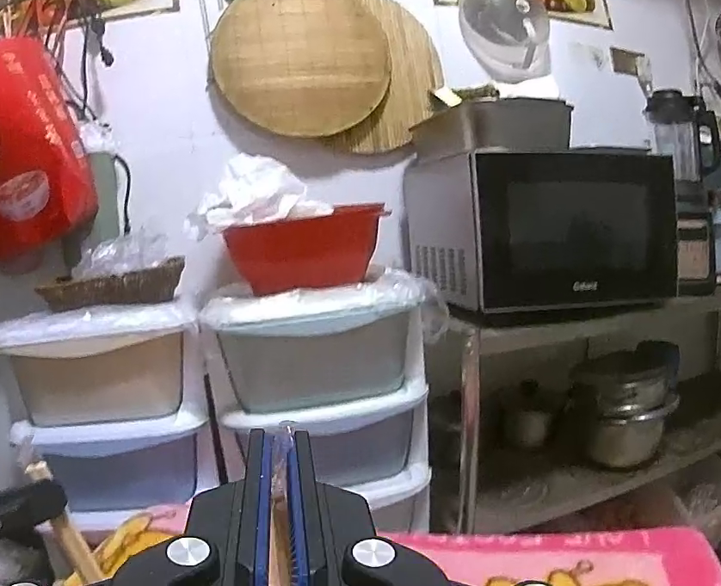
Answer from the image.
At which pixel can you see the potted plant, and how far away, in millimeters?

I can't answer that: there isn't a potted plant in the photo.

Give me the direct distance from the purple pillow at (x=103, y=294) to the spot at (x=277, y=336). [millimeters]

I don't see the purple pillow anywhere in the frame.

